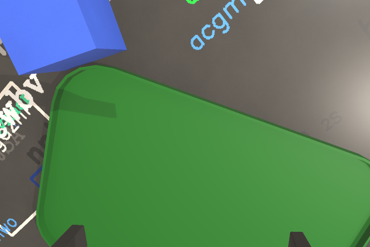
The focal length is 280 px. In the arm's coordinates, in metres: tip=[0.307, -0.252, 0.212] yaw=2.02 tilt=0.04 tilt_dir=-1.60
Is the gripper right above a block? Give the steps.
Block: pixel (57, 33)
Spot straight below the gripper: (210, 135)
Gap right in the picture ~ -0.084 m
Gap up in the picture ~ 0.072 m
Picture right, in the arm's axes = (cos(yaw), sin(yaw)) = (cos(2.02), sin(2.02)) = (-0.434, 0.901)
Picture up, in the arm's axes = (-sin(yaw), cos(yaw)) = (-0.901, -0.434)
Move = gap right * picture right + gap up * picture up = -0.084 * (-0.434, 0.901) + 0.072 * (-0.901, -0.434) = (-0.028, -0.107) m
New position = tip + move = (0.307, -0.252) + (-0.028, -0.107) = (0.279, -0.359) m
Distance to move = sqrt((-0.028)**2 + (-0.107)**2) = 0.111 m
Lined up (within 0.02 m)? 0.111 >= 0.02, so no
